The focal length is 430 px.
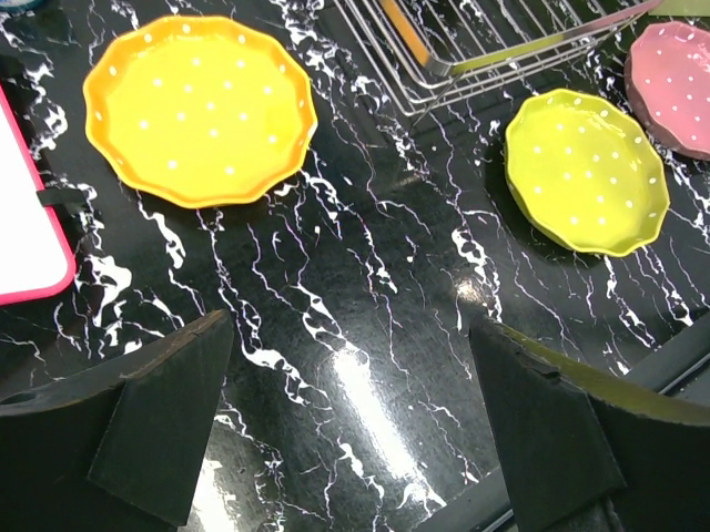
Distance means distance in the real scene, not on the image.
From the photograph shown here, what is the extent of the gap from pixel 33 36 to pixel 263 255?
0.953 ft

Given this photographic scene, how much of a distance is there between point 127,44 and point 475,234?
365 mm

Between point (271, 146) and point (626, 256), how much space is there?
1.270ft

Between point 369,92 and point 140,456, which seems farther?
point 369,92

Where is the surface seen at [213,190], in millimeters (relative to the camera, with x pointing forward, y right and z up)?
(373, -124, 69)

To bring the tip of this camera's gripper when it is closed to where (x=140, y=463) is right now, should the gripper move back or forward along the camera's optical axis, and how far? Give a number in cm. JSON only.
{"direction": "back", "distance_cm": 6.2}

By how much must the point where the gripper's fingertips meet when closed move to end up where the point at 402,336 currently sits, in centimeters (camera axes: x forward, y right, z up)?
(23.4, 4.2, -3.9)

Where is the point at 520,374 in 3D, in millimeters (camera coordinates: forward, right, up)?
(106, 40, -26)

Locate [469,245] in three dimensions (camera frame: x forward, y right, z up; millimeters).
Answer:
(424, 111, 24)

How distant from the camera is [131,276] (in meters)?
0.348

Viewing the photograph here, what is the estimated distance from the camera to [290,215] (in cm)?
39.2

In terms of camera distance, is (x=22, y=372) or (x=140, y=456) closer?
(x=140, y=456)

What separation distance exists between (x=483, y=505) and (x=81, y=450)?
36.7 centimetres

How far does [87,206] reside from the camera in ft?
1.166

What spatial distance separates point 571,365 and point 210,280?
0.314m

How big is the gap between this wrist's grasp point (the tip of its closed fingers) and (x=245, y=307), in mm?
230

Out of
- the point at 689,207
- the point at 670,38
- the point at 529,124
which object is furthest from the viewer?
the point at 670,38

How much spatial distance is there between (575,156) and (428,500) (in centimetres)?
38.1

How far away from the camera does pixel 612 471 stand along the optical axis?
0.068 meters

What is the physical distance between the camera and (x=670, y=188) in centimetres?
50.3

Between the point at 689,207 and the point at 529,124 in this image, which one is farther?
the point at 689,207

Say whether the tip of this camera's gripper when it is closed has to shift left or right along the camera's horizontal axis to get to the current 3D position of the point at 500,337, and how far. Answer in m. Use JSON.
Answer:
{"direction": "right", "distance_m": 0.042}

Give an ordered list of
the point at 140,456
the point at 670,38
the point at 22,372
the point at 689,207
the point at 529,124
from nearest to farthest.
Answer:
the point at 140,456 → the point at 22,372 → the point at 529,124 → the point at 689,207 → the point at 670,38

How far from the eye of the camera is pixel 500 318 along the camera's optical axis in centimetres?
40.9

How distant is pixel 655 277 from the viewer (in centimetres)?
46.2

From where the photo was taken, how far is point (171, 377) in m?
0.101

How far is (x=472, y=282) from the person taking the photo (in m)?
0.413
